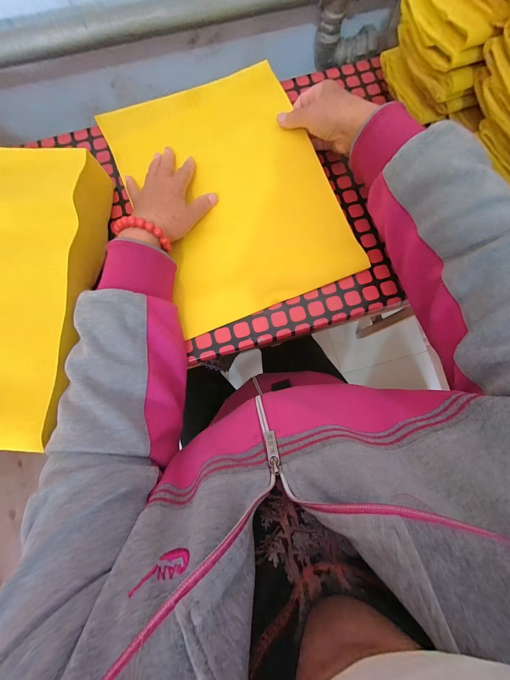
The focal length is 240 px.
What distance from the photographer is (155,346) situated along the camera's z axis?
0.263 metres

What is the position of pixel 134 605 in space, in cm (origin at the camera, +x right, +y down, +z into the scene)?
(-7.1, 15.6, 14.1)

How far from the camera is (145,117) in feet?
1.243

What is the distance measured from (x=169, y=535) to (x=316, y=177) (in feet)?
1.420

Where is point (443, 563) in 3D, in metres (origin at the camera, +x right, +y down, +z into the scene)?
(0.096, 0.114, 0.122)

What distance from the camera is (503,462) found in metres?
0.154

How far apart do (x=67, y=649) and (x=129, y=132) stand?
55.3 cm

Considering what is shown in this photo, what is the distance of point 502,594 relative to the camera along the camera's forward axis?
0.109m

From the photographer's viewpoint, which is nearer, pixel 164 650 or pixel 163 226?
pixel 164 650

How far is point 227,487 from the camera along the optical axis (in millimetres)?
202

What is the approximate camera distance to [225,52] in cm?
43.3

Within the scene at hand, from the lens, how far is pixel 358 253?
324 mm

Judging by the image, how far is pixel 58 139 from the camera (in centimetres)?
38.3

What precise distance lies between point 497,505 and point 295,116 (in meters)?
0.449

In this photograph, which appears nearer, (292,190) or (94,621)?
(94,621)

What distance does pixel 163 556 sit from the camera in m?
0.167

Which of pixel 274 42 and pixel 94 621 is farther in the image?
pixel 274 42

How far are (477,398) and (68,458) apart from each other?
1.095 feet

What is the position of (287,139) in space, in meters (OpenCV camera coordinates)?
(0.047, -0.288, 0.345)

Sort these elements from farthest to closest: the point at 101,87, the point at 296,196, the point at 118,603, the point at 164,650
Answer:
the point at 101,87
the point at 296,196
the point at 118,603
the point at 164,650

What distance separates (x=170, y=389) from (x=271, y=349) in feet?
1.178

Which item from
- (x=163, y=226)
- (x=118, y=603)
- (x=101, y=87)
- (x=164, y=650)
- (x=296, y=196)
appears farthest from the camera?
(x=101, y=87)

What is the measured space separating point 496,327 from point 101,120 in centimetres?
54.9
